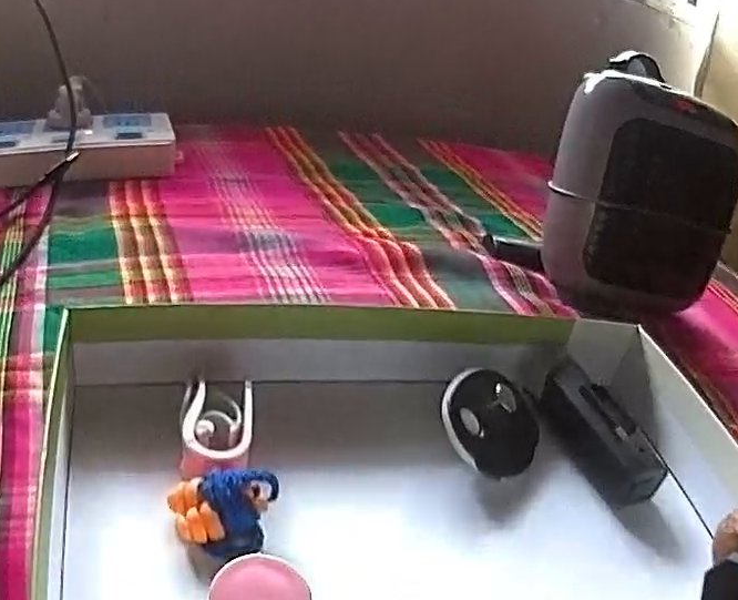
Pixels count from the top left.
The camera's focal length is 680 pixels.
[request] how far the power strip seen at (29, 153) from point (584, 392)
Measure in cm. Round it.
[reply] 34 centimeters
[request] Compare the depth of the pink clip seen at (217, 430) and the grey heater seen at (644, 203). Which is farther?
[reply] the grey heater
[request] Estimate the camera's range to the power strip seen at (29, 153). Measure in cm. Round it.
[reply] 39 centimeters
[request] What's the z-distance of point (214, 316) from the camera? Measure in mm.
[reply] 235 millimeters
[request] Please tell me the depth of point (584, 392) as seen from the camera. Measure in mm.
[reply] 256 millimeters
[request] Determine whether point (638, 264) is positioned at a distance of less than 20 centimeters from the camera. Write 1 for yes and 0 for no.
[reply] 0
